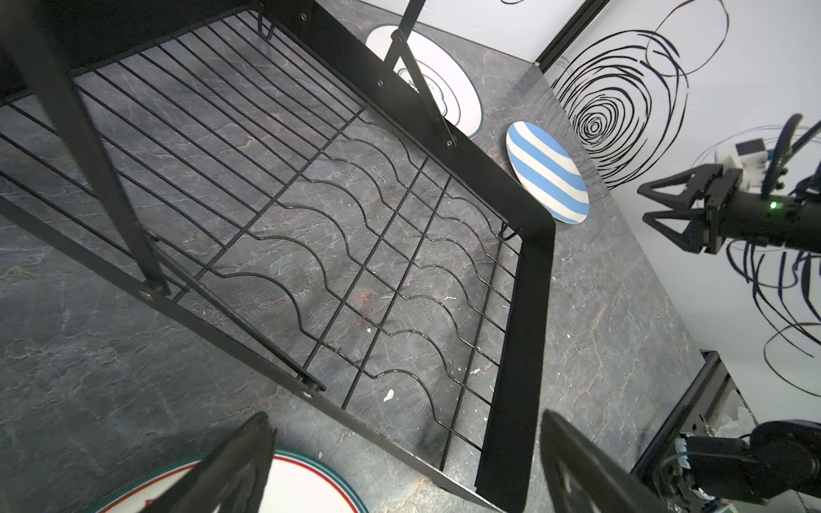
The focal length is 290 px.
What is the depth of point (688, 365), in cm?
50.7
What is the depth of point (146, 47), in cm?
22.9
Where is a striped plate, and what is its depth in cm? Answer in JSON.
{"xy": [545, 169], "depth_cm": 51.9}
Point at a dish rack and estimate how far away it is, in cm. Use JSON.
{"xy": [232, 163], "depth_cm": 24.5}
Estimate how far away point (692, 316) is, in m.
0.59
